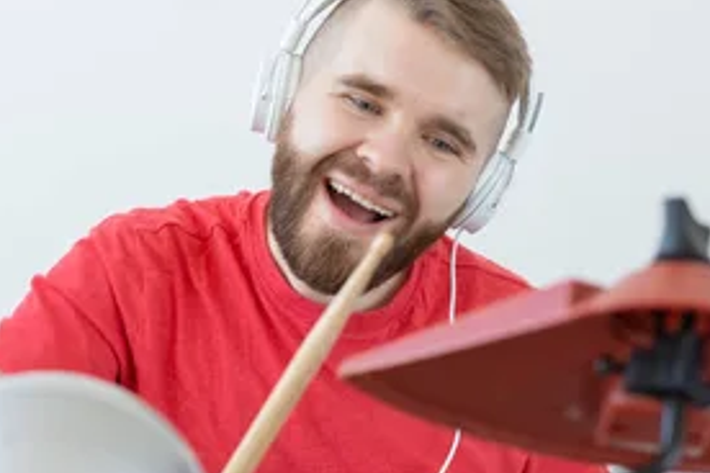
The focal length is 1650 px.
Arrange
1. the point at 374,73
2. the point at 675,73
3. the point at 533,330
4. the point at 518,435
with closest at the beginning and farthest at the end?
the point at 533,330 < the point at 518,435 < the point at 374,73 < the point at 675,73

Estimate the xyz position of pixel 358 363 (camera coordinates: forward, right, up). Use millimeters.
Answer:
(639, 1, -49)

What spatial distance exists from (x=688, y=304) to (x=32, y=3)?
1.13 m

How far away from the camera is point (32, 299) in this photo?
3.77 feet

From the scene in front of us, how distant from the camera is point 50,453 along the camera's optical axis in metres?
0.57

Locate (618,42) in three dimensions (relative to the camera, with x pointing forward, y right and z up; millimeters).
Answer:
(1530, 242, 178)

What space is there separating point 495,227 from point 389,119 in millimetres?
373

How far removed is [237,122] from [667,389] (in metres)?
1.01

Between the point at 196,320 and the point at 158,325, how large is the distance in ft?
0.11

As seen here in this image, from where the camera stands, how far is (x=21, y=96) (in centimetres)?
157

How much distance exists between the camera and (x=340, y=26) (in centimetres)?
121

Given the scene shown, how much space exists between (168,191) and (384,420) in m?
0.44

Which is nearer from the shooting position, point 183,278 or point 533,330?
point 533,330

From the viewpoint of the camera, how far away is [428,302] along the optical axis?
4.20ft

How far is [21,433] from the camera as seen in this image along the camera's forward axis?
0.58 m

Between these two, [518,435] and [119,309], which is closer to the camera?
[518,435]

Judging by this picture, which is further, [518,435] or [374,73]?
[374,73]

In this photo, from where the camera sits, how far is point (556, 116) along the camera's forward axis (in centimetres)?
154

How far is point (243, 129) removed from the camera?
1561 millimetres

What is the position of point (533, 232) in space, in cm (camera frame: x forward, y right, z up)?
(153, 17, 0)

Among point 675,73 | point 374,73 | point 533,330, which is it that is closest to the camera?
point 533,330

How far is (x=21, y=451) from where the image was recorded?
57 cm

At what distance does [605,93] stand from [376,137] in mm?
417
